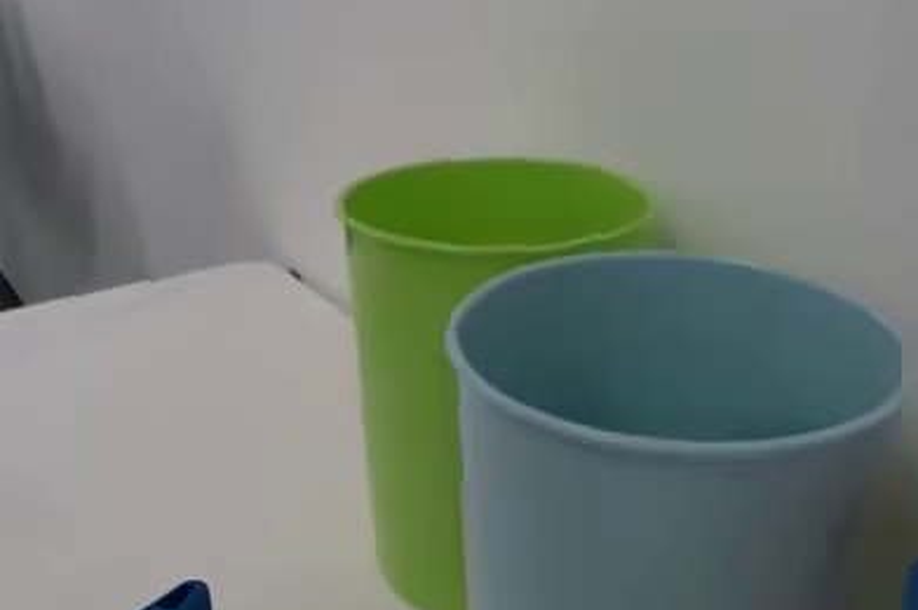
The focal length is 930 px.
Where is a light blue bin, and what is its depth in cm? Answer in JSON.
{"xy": [658, 510], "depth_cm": 26.8}
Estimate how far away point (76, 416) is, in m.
0.71
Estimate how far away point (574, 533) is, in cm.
28.3
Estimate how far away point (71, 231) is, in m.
1.71
